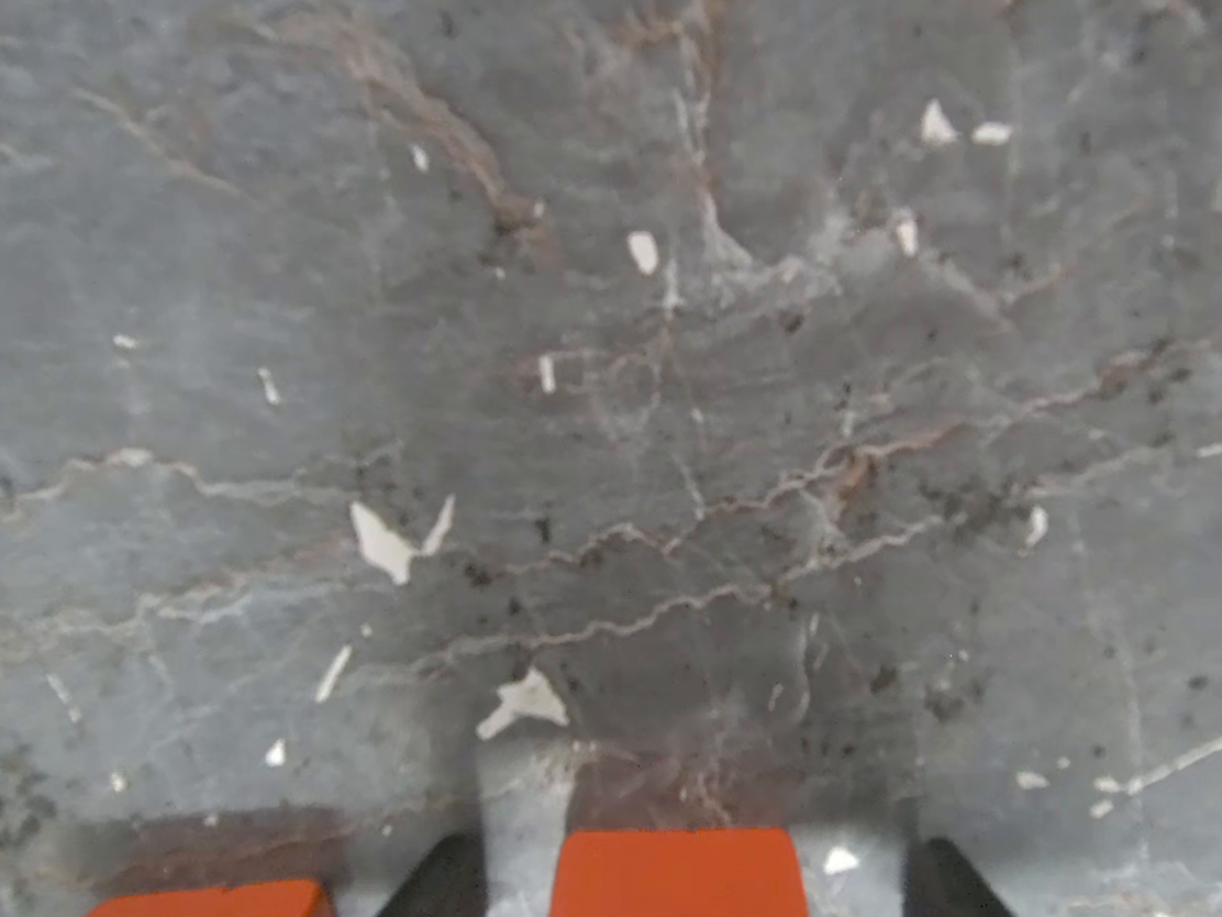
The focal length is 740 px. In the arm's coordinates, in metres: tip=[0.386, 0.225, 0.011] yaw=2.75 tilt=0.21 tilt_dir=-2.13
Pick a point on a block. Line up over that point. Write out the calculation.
Block: at (681, 912)
Going straight down, the gripper lands at: (710, 869)
Gap right in the image ≈ -0.003 m
Gap up in the image ≈ 0.004 m
Image right, in the arm's axes = (cos(yaw), sin(yaw)) = (cos(2.75), sin(2.75)) = (-0.924, 0.382)
Image up, in the arm's axes = (-sin(yaw), cos(yaw)) = (-0.382, -0.924)
Move = gap right · image right + gap up · image up = -0.003 · (-0.924, 0.382) + 0.004 · (-0.382, -0.924) = (0.001, -0.005) m
Goal = tip + move = (0.386, 0.225) + (0.001, -0.005) = (0.387, 0.220) m
Length of the move = √(0.001² + (-0.005)²) = 0.005 m
Lined up before the move (within 0.02 m)? 0.005 < 0.02, so yes
